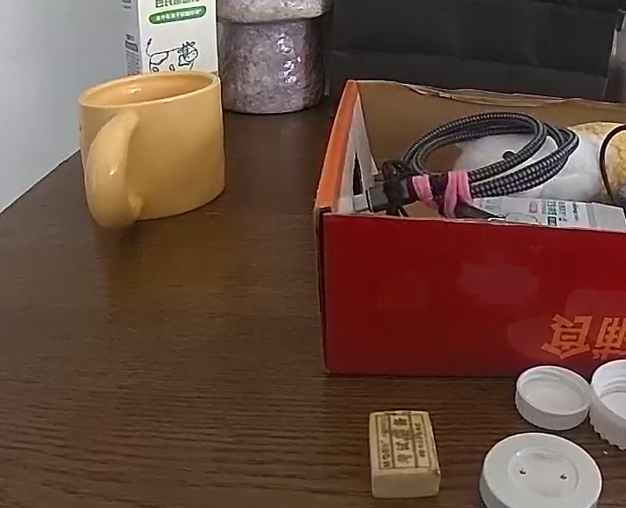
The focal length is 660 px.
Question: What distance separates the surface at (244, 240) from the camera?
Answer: 385 mm

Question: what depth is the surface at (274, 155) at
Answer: 521 mm

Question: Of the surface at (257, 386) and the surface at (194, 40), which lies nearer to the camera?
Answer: The surface at (257, 386)

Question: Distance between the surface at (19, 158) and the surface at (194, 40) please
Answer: 384 mm

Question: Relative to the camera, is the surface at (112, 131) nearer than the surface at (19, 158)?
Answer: Yes

